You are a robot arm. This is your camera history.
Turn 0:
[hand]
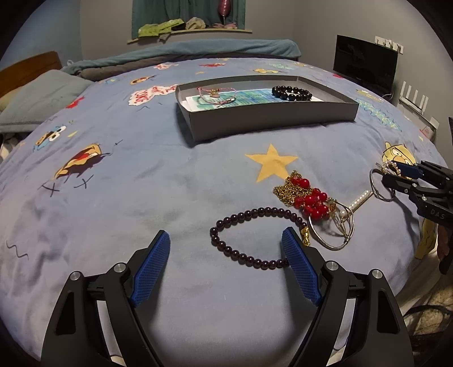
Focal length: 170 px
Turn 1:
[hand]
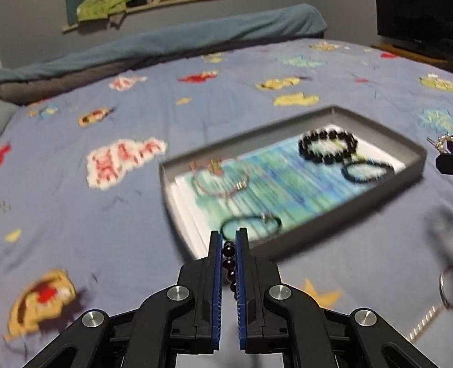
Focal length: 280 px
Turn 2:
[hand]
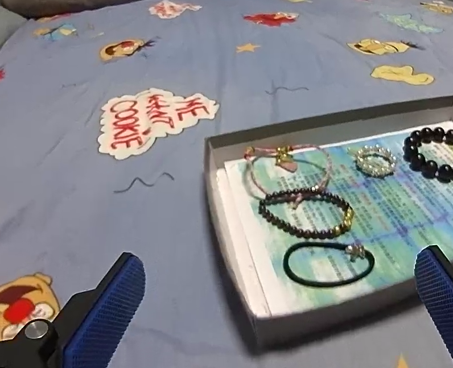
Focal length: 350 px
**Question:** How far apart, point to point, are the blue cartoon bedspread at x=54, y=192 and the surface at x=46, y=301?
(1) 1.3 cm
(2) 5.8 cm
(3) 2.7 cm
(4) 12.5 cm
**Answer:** (4)

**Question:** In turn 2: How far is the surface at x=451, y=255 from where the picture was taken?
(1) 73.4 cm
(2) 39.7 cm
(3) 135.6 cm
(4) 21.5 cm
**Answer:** (4)

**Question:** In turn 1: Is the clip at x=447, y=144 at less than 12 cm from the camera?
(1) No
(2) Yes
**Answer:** (1)

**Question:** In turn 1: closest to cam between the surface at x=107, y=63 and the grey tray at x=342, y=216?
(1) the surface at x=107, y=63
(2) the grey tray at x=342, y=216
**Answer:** (2)

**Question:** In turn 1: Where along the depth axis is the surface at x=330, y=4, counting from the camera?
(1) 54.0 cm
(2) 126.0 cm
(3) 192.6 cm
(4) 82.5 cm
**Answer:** (3)

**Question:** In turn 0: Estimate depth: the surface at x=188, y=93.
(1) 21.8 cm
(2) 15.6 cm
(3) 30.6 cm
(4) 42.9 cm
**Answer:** (3)

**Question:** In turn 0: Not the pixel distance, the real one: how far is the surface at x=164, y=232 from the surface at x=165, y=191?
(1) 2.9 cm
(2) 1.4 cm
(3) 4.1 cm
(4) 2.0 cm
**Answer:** (3)

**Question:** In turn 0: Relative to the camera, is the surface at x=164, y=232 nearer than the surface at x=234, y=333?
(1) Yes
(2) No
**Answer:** (2)

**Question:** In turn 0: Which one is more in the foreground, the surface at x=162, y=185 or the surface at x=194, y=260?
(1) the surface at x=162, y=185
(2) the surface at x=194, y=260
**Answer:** (2)

